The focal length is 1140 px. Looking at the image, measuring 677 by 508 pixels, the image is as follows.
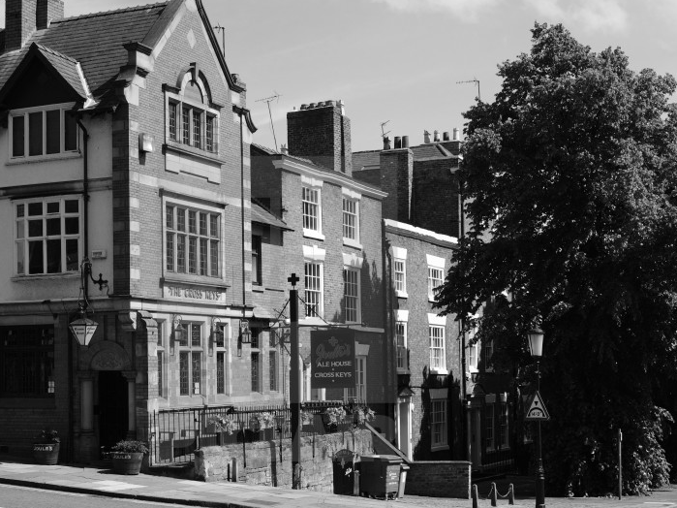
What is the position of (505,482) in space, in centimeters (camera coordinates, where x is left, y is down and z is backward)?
(-659, 904, -4558)

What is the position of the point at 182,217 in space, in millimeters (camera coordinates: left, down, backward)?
(4525, -1055, -32938)

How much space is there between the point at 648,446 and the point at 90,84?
70.4 ft

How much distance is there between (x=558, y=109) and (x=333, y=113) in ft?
36.5

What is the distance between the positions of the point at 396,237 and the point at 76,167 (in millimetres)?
19114

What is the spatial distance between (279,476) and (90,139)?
1082 cm

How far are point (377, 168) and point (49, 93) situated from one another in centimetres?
2454

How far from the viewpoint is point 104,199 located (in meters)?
30.7

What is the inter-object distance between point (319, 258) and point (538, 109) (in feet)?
31.6

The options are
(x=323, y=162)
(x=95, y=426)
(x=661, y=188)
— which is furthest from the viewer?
(x=323, y=162)

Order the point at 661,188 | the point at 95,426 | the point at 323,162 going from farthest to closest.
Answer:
1. the point at 323,162
2. the point at 661,188
3. the point at 95,426

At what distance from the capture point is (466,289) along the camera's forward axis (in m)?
40.9

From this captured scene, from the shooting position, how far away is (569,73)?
3837 centimetres

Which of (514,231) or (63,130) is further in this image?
(514,231)

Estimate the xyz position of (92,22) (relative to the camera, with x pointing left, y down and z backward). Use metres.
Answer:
(7.45, -7.00, -34.26)

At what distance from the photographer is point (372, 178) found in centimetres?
5390

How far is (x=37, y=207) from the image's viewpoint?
31.6 metres

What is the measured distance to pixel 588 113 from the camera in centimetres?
3751

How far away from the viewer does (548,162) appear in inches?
1502

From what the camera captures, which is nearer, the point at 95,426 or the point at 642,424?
the point at 95,426

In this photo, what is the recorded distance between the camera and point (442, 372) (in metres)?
50.5

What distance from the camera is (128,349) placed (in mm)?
30214

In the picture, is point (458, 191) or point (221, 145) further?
point (458, 191)
